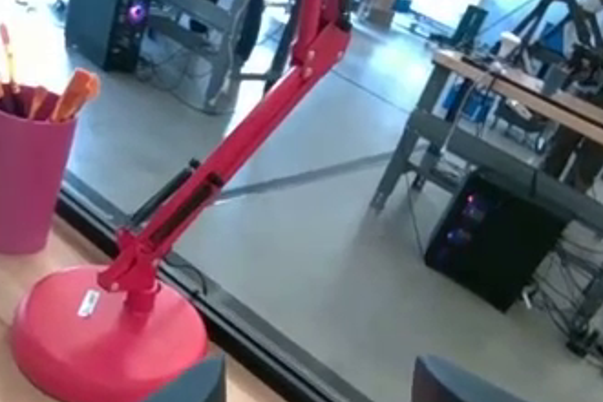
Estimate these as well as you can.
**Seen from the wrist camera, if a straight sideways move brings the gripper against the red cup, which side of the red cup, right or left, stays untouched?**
Left.

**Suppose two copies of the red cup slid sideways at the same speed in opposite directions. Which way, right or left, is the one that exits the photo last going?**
Right.

